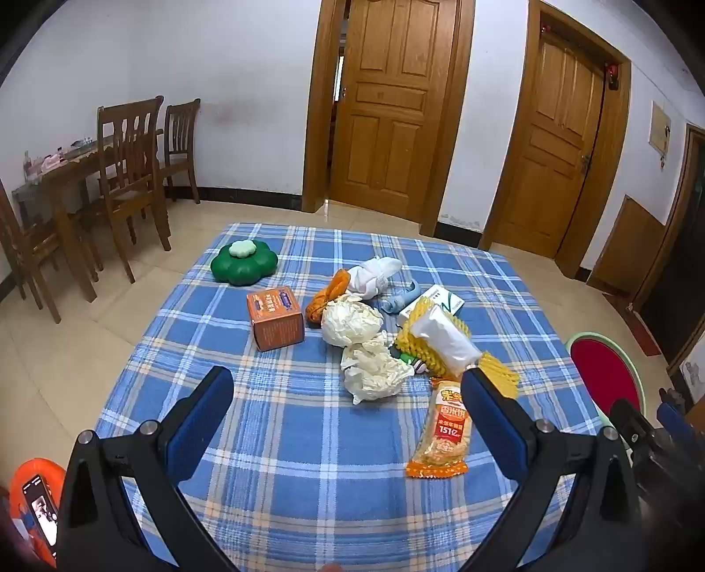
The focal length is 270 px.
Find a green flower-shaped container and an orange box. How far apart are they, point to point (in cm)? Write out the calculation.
Green flower-shaped container: pixel (248, 271), depth ≈ 33.5 cm
Orange box: pixel (275, 312), depth ≈ 24.9 cm
Gap in the image plane ≈ 7.7 cm
Depth gap = 33.5 - 24.9 = 8.6 cm
Distance = sqrt(gap in the image plane^2 + depth gap^2) = sqrt(7.7^2 + 8.6^2) = 11.5 cm
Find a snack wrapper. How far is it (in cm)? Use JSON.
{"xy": [439, 457], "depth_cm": 17.5}
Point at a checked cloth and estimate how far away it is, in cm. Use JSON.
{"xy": [299, 481], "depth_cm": 16.7}
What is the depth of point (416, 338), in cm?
25.1
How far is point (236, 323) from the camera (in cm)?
28.9
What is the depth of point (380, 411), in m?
0.23
